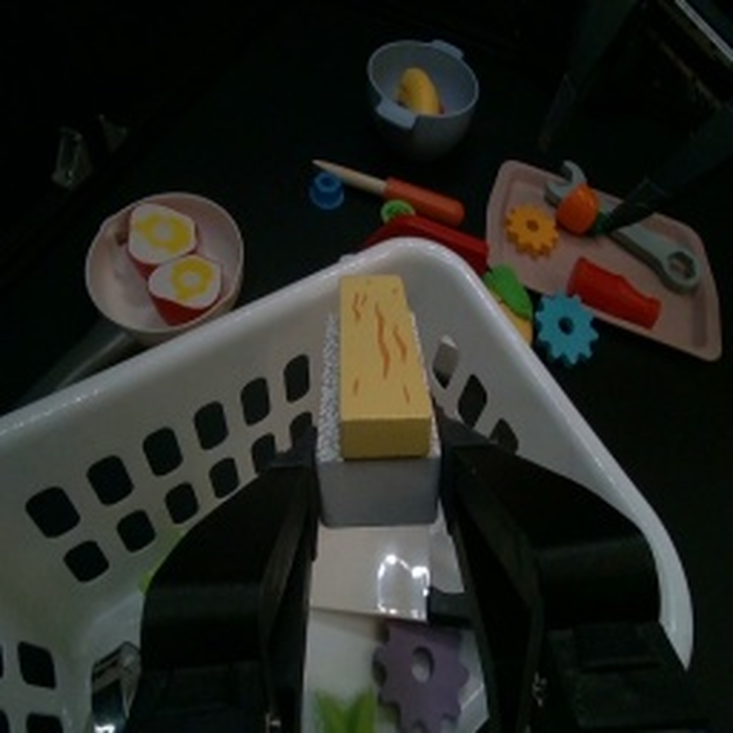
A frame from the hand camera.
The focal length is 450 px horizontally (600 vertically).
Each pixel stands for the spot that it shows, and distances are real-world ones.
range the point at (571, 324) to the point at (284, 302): 11.6 in.
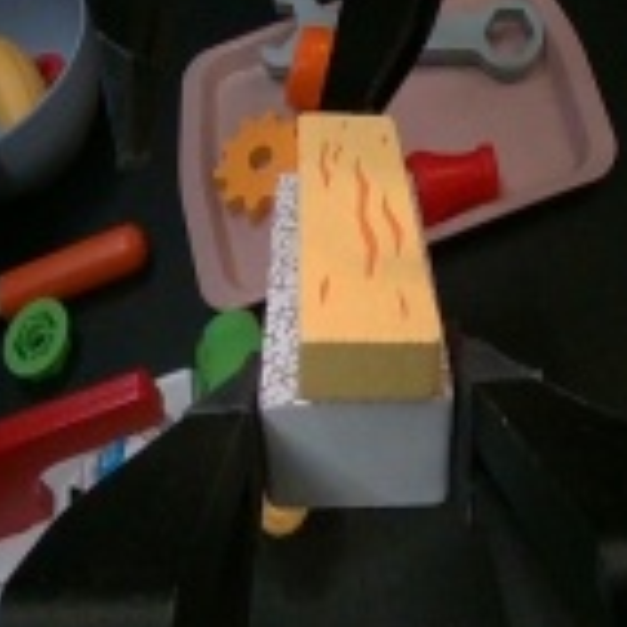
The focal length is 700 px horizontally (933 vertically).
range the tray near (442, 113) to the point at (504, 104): 1.5 in.
